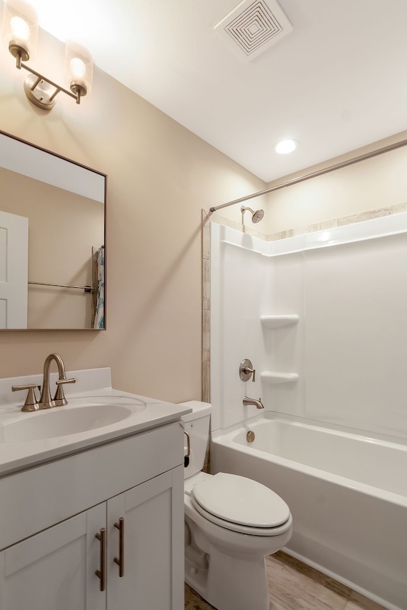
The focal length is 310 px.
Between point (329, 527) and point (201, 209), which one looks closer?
point (329, 527)

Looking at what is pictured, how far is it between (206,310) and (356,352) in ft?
3.51

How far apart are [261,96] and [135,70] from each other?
68cm

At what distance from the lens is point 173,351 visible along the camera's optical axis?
6.07 feet

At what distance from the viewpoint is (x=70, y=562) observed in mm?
788

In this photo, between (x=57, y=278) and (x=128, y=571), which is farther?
(x=57, y=278)

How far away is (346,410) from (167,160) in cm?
201

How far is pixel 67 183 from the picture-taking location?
1386 millimetres

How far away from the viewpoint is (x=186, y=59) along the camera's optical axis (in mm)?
1504

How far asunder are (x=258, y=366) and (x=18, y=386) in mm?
1745

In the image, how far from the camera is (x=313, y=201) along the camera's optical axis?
2.49m

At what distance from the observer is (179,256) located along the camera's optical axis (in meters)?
1.91

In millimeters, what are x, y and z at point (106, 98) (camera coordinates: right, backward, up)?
(-486, -1576, 1035)

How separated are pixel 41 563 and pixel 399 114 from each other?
2.63 m

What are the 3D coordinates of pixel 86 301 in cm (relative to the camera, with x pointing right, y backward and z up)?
(-53, -142, 2)

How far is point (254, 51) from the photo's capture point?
1442mm

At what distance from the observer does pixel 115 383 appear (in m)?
1.54

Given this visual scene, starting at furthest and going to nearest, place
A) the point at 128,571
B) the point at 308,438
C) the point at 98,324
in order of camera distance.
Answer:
1. the point at 308,438
2. the point at 98,324
3. the point at 128,571

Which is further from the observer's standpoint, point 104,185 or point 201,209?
point 201,209

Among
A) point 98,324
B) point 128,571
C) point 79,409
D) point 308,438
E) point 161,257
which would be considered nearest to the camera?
point 128,571

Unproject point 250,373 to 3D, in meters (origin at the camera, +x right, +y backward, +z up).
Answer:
(0.35, -2.35, -0.51)

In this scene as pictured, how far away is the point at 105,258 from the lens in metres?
1.52

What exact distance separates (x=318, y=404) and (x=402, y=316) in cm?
83
